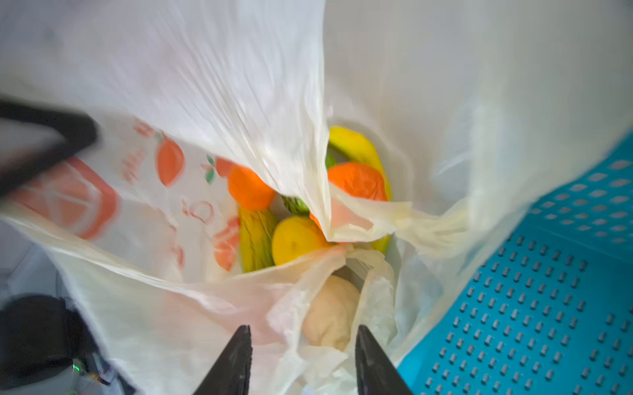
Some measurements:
To be in line with the banana at (258, 223), the fingertips should slide 2.1 in left.
The horizontal offset in the image from the tool tip to the teal basket at (535, 331) is 8.2 in right.
